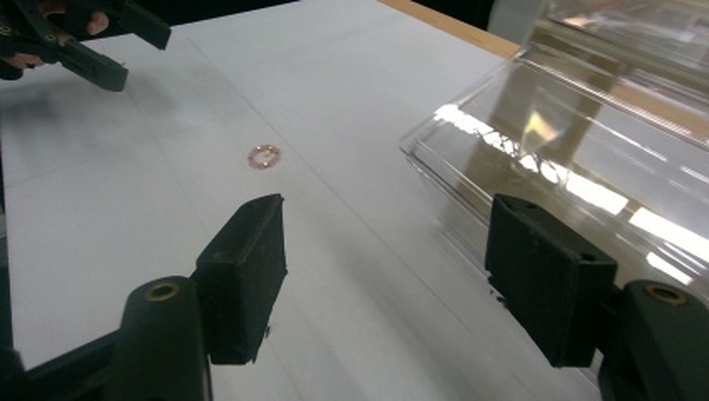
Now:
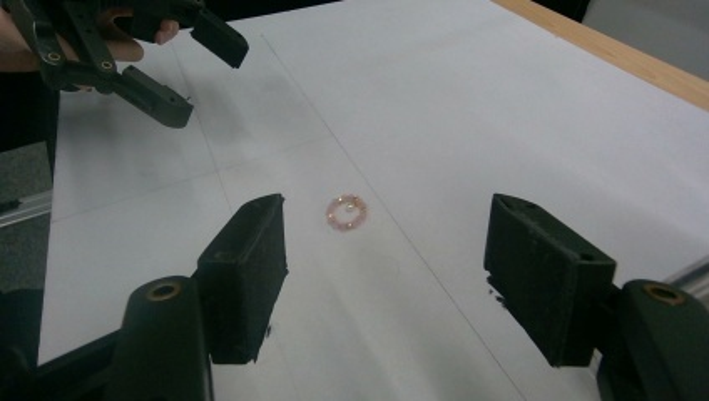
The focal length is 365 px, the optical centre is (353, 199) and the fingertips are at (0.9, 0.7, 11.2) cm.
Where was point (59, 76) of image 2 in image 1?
[10, 45]
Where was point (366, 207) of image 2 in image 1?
[279, 152]
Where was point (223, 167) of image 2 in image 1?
[160, 136]
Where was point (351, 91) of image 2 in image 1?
[267, 74]
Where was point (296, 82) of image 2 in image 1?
[220, 71]
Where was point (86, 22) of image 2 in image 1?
[28, 5]
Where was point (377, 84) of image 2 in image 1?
[288, 69]
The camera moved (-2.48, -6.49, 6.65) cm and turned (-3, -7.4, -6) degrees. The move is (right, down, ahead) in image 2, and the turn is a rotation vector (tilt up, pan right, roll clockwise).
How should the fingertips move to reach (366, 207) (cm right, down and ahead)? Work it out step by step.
Same point in image 1: (279, 152)
Lens distortion: small
Without the rotation = (279, 152) rotated by (3, 7.4, 6) degrees = (333, 128)
Disparity in y = 128 − 207 = -79 px
Pixels from centre = 128 − 199 = -71 px
Depth = (focal length × move down − pixels from centre × move ahead) / disparity = (365 × (-6.49) − (-71) × 6.65) / (-79) = (-2368.85 − (-472.15)) / (-79) = -1896.7 / (-79) = 24.0 cm
Right of the camera = (x − centre x) × depth / focal length = (366 − 353) × 24.0 / 365 = 0.9 cm
Down from the camera = (y − centre y) × depth / focal length = (207 − 199) × 24.0 / 365 = 0.5 cm
Offset = (right, down, depth) − fingertips = (0.9, 0.5, 24.0) − (0.9, 0.7, 11.2) = (0.0, -0.2, 12.8) cm
Would closing now pinch that exact spot? no
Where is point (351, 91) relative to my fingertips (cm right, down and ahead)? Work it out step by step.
Same point in image 1: (267, 74)
Lens distortion: small
Without the rotation = (267, 74) rotated by (3, 7.4, 6) degrees = (329, 49)
Disparity in y = 49 − 91 = -42 px
Pixels from centre = 49 − 199 = -150 px
Depth = (focal length × move down − pixels from centre × move ahead) / disparity = (365 × (-6.49) − (-150) × 6.65) / (-42) = (-2368.85 − (-997.5)) / (-42) = -1371.35 / (-42) = 32.7 cm
Right of the camera ≈ -0.2 cm
Down from the camera ≈ -9.8 cm
Offset = (right, down, depth) − fingertips = (-0.2, -9.8, 32.7) − (0.9, 0.7, 11.2) = (-1.1, -10.5, 21.5) cm
Would closing now pinch that exact spot? no
